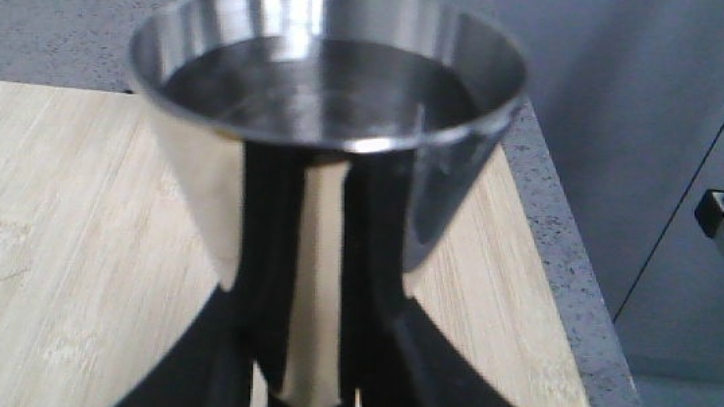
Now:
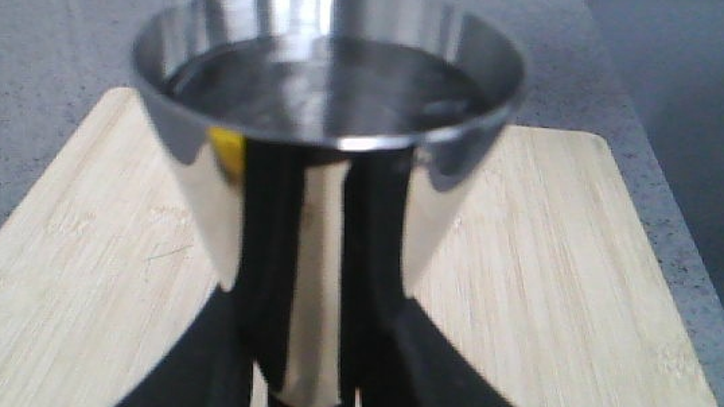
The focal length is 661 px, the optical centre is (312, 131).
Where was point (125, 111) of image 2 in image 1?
out of view
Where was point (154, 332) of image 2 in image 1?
out of view
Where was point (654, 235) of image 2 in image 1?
[542, 234]
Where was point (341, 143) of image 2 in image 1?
moved
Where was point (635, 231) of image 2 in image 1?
[522, 233]
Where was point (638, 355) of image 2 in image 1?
[518, 375]
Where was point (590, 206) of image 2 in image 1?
[477, 207]
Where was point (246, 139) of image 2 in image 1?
moved
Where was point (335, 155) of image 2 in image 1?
moved
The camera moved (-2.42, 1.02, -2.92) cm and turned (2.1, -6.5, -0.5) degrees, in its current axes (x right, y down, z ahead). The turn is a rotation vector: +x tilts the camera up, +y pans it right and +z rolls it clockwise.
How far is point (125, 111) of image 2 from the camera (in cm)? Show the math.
In image 1: out of view, so can't triangulate
Depth ~ 36.5 cm
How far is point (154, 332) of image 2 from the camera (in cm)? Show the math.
In image 1: out of view, so can't triangulate
Depth ~ 24.4 cm
